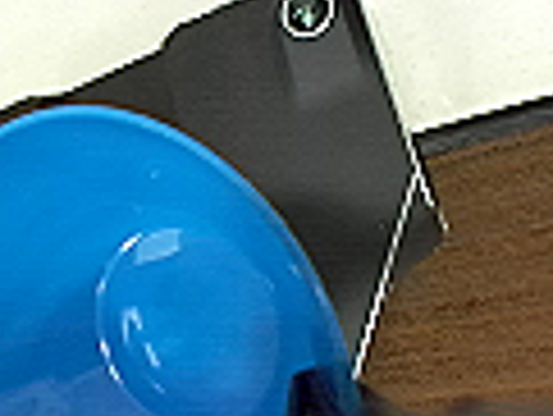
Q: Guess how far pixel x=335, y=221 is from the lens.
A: 39.1 cm.
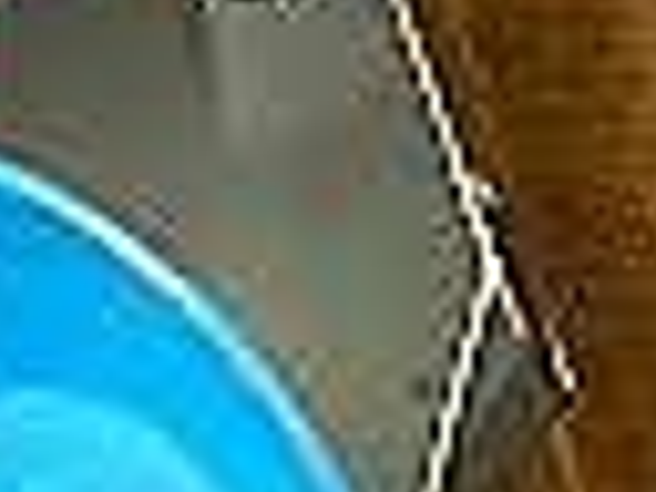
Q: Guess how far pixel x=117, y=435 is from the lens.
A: 17.1 cm.
